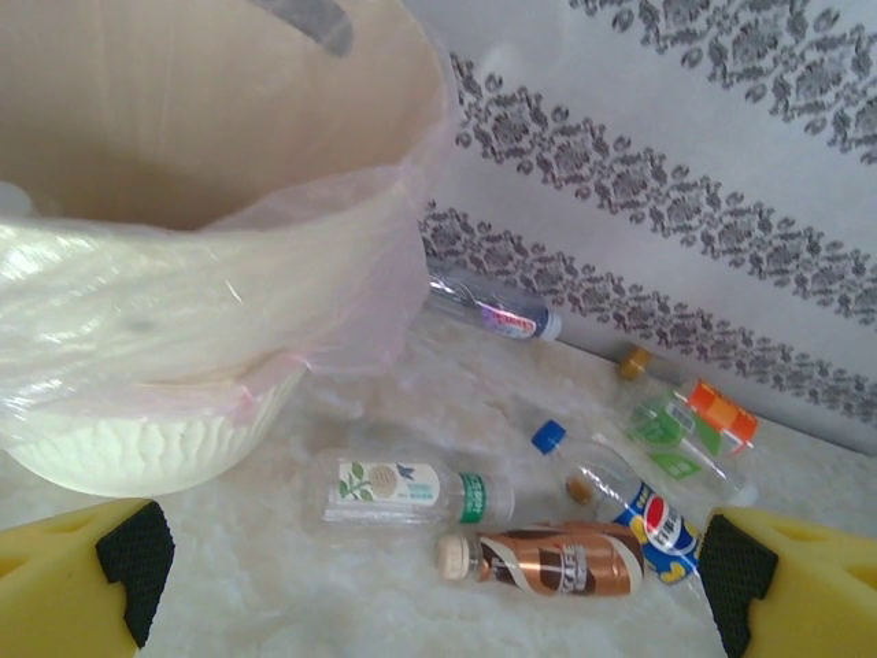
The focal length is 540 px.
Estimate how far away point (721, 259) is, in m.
0.53
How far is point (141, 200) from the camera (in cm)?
42.1
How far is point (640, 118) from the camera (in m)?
0.43
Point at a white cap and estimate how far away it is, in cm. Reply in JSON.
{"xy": [452, 558], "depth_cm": 41.1}
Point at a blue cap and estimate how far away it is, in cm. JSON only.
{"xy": [546, 439], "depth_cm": 49.6}
